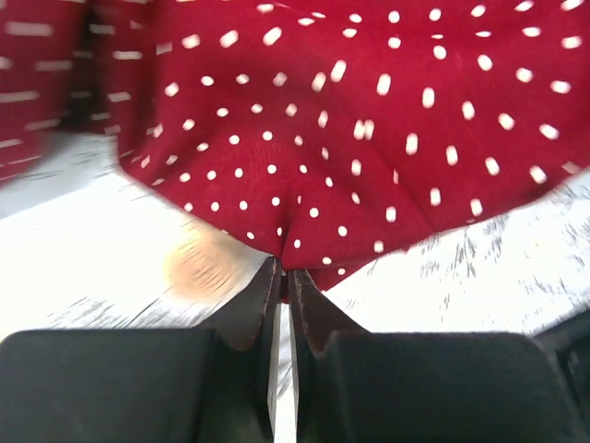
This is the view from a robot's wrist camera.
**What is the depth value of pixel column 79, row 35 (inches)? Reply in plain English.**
From the viewpoint of this photo, pixel column 79, row 35 is 5.5 inches away.

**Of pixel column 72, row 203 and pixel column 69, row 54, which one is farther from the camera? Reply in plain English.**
Of pixel column 69, row 54 and pixel column 72, row 203, the one farther from the camera is pixel column 72, row 203.

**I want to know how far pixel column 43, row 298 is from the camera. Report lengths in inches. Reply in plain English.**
In this image, the depth of pixel column 43, row 298 is roughly 6.5 inches.

